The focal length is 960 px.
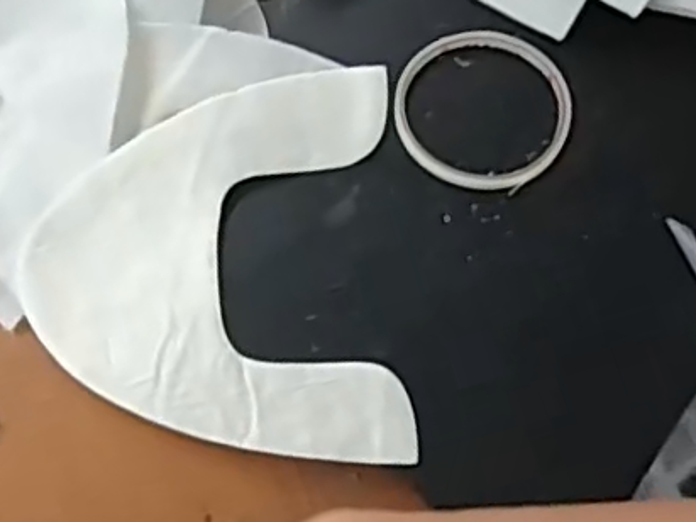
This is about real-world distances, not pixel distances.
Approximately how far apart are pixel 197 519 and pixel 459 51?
0.836 feet

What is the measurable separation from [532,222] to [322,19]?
0.148 meters

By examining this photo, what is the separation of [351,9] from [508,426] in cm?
22.2

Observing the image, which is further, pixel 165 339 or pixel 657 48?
pixel 657 48

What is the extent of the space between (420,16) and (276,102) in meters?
0.090

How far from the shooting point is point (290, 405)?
0.408 m

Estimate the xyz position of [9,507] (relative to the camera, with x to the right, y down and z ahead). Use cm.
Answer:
(-14.5, 10.6, 40.8)

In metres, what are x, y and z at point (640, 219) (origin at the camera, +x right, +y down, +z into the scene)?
(0.134, -0.019, 0.442)

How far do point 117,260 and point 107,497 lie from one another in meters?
0.103

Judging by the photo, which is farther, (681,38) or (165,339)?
(681,38)

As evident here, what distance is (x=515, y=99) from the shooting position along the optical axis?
46.9cm

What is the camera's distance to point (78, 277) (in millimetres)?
428

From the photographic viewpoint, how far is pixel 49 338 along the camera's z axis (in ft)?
1.393

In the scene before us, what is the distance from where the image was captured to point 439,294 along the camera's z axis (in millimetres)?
428

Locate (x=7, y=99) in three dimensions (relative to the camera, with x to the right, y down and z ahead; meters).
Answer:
(-0.160, -0.076, 0.448)

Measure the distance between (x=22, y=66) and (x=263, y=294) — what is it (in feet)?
0.525

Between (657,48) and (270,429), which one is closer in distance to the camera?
(270,429)

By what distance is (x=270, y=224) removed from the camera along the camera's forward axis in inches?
17.21

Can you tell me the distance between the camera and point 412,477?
1.301 ft

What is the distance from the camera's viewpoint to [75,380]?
0.421 m

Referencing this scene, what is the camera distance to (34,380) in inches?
16.67
